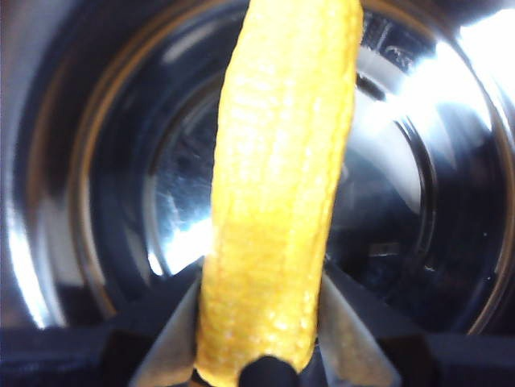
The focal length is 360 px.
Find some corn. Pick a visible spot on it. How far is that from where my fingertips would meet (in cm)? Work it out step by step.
Where the fingertips would meet: at (266, 279), depth ≈ 12.3 cm
Corn: at (278, 194), depth ≈ 9.5 cm
Ahead = object depth − fingertip depth = 9.5 − 12.3 = -2.8 cm
Right of the fingertips ≈ 0.3 cm
Down from the fingertips ≈ -2.9 cm
Total distance = √(ahead² + right² + down²) = √((-2.8)² + 0.3² + (-2.9)²) = 4.0 cm
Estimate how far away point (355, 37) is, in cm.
9.8
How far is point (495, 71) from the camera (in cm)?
12.8
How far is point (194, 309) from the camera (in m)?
0.106
